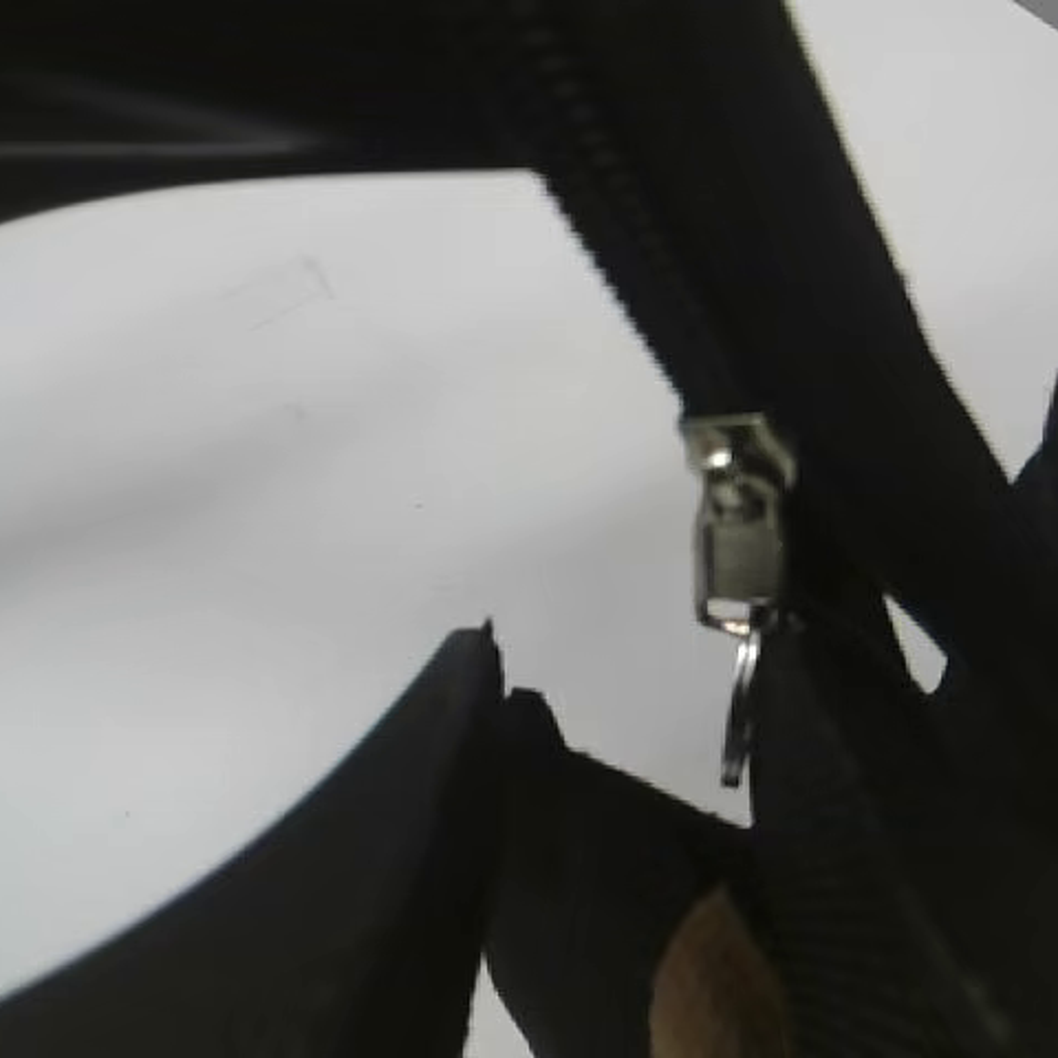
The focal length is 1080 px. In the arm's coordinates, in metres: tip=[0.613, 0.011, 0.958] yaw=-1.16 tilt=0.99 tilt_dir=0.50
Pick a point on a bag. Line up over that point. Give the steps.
Bag: at (1001, 836)
Going straight down, the gripper lands at: (722, 977)
Gap right in the image: about 0.031 m
Gap up in the image: about -0.022 m, ignoring height (the point only appears above the landing spot because of the viewpoint)
Image right, in the arm's axes = (cos(yaw), sin(yaw)) = (cos(-1.16), sin(-1.16)) = (0.399, -0.917)
Image up, in the arm's axes = (-sin(yaw), cos(yaw)) = (0.917, 0.399)
Move = gap right * image right + gap up * image up = 0.031 * (0.399, -0.917) + (-0.022) * (0.917, 0.399) = (-0.008, -0.037) m
Target = tip + move = (0.613, 0.011) + (-0.008, -0.037) = (0.605, -0.026) m
Length of the move = sqrt((-0.008)^2 + (-0.037)^2) = 0.038 m
Lined up before moving (within 0.02 m)? 0.038 >= 0.02, so no
